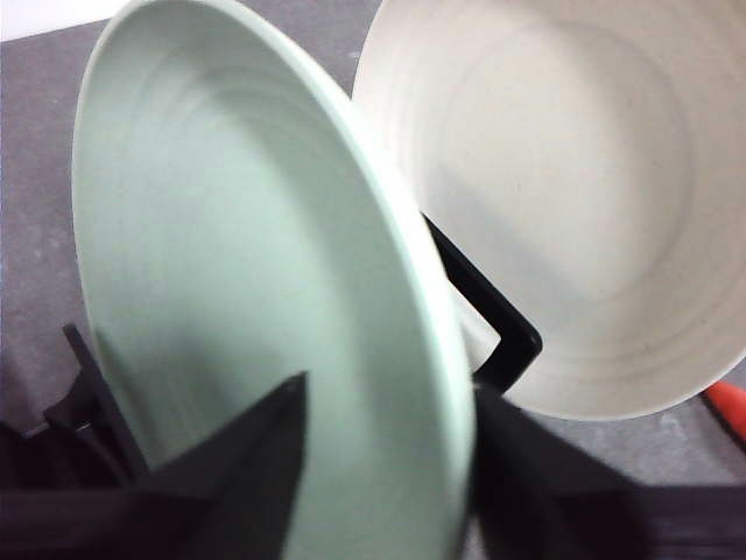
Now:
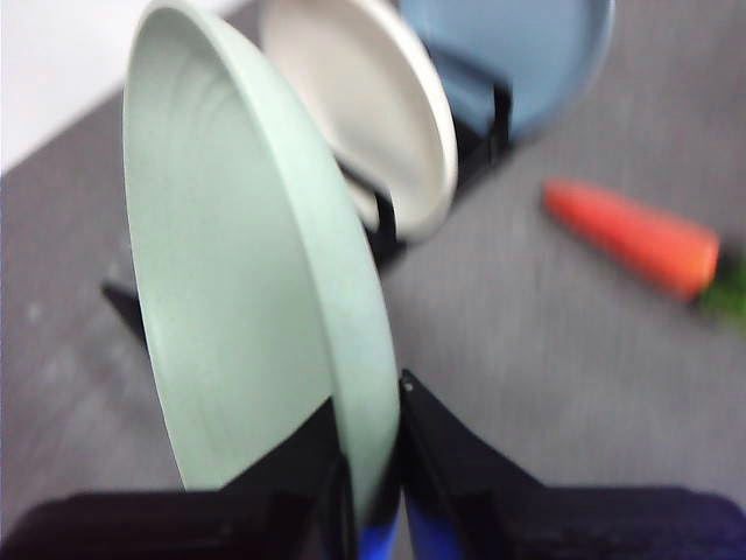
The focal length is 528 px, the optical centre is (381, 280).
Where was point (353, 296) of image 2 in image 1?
moved
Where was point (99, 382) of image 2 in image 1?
out of view
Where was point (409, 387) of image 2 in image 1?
on the gripper
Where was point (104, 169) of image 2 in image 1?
[8, 143]
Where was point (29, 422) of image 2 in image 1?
out of view
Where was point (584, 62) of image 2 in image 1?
out of view
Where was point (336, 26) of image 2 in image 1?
[559, 33]
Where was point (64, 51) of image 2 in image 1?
out of view
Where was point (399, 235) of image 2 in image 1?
[507, 399]
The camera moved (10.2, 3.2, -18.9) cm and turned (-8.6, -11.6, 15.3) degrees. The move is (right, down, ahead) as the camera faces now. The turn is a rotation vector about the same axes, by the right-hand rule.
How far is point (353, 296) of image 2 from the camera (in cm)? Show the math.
Same point in image 1: it moved, so can't triangulate
Depth ~ 9.2 cm
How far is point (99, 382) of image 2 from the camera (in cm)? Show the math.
Same point in image 1: out of view, so can't triangulate
Depth ~ 45.4 cm
